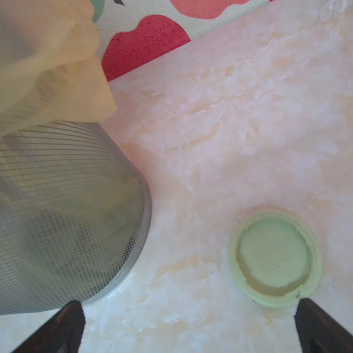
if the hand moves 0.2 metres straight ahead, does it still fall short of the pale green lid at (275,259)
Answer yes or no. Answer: No
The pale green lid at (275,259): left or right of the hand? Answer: Right
